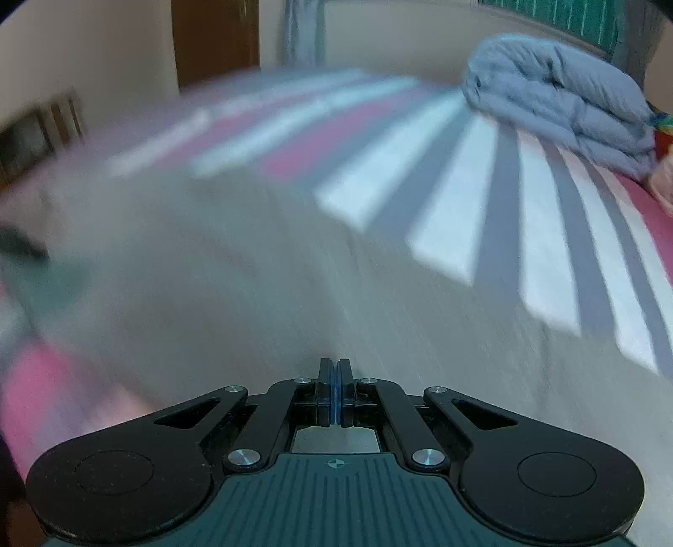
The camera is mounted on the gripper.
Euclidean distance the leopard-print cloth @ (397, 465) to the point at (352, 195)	can't see any leopard-print cloth
viewer distance to the folded grey blanket	48 cm
